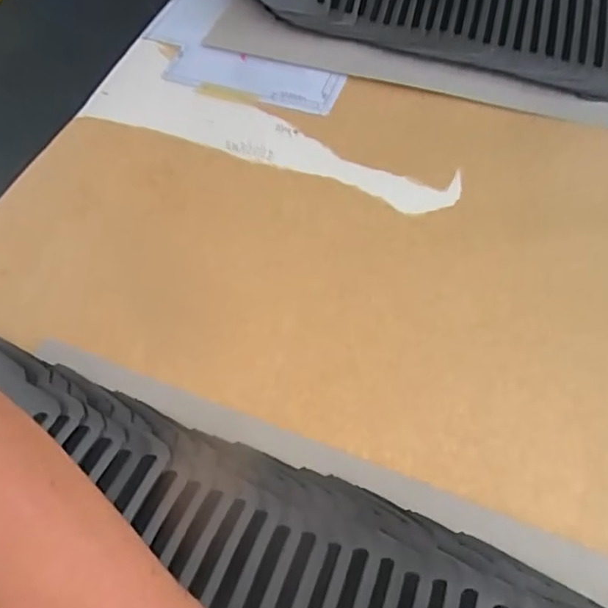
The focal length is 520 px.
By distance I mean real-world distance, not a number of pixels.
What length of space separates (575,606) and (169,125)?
520mm

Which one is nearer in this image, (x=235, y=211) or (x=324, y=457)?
(x=324, y=457)

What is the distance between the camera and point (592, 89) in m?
0.506

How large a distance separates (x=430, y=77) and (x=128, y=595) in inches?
20.21

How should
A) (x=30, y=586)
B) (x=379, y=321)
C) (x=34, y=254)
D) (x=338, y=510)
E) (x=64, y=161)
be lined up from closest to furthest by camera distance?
(x=30, y=586) → (x=338, y=510) → (x=379, y=321) → (x=34, y=254) → (x=64, y=161)

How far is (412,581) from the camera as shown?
12.49 inches

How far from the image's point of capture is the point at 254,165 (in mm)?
492

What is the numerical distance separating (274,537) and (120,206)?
1.032 ft

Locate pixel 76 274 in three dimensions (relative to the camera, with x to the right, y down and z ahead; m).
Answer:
(-0.192, -0.025, 0.454)

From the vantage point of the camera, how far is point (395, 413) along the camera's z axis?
376 millimetres

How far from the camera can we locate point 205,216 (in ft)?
1.542

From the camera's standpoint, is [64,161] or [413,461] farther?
[64,161]

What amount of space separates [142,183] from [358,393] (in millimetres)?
281

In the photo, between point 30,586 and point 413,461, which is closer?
point 30,586

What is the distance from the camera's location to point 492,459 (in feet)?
1.168

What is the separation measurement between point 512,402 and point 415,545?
0.405 feet

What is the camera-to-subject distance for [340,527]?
1.101 ft

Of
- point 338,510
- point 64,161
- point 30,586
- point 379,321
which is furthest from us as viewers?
point 64,161

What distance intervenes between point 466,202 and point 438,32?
0.246m

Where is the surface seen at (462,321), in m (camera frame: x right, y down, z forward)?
(0.128, 0.014, 0.409)

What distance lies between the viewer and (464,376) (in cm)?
38.7

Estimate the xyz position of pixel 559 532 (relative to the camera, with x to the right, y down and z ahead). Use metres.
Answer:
(0.165, 0.147, 0.327)

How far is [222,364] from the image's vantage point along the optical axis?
1.335 feet
